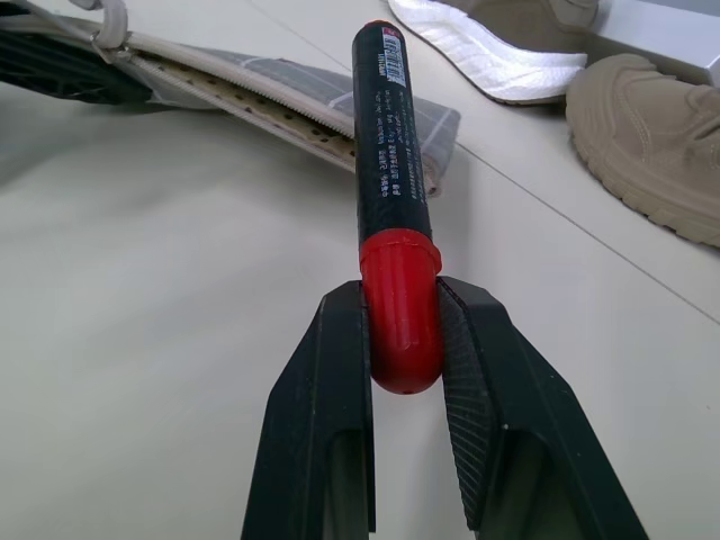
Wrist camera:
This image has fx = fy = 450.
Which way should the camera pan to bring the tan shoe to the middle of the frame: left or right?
right
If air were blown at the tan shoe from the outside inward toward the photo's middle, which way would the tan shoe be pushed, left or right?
left
